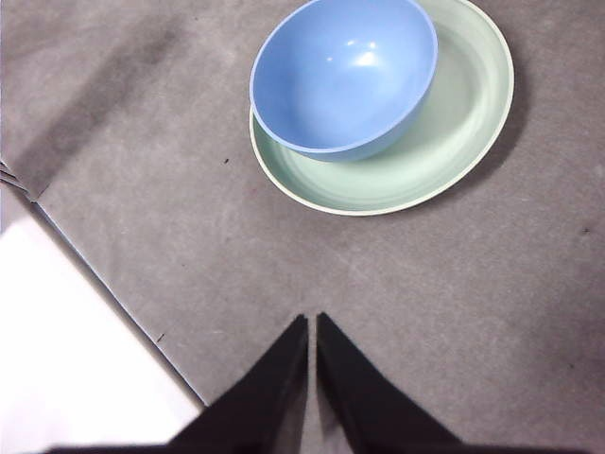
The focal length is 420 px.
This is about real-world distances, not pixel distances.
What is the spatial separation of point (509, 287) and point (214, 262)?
217mm

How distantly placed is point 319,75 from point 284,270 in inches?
6.54

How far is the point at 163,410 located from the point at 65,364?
0.341 ft

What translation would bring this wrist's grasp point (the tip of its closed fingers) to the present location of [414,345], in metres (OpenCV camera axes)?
(0.067, 0.048, 0.154)

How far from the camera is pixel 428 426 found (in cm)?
7.0

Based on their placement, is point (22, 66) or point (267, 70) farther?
point (22, 66)

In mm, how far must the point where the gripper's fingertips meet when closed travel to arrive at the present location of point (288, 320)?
192

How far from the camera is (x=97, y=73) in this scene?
1.528 feet

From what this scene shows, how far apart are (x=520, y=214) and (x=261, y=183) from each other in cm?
19.7

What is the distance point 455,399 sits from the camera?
261 mm

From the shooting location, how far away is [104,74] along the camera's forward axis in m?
0.462

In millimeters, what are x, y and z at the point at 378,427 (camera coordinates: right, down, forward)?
(11, 33, 70)

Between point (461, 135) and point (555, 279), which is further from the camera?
point (461, 135)

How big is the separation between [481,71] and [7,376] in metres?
0.465

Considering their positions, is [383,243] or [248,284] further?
[248,284]

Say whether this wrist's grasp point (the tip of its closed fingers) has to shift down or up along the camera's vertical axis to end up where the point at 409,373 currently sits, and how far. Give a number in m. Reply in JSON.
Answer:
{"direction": "down", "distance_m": 0.065}

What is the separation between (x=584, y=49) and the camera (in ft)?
1.012

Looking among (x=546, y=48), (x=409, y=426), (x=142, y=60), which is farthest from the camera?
(x=142, y=60)

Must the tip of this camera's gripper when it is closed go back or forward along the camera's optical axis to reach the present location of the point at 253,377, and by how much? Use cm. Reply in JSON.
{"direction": "back", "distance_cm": 3.7}

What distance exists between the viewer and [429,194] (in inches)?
11.58

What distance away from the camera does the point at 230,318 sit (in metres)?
0.325

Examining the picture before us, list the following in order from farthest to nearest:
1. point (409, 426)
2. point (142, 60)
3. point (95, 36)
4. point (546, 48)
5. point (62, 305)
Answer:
point (95, 36)
point (142, 60)
point (62, 305)
point (546, 48)
point (409, 426)

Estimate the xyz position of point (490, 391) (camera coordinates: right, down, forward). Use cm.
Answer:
(10.8, 9.9, 25.7)

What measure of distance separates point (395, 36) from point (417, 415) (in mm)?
315

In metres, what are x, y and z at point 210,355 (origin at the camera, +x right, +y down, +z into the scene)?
(-0.075, 0.097, 0.320)

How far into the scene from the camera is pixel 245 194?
358mm

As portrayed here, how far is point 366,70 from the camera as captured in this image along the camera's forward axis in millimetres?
354
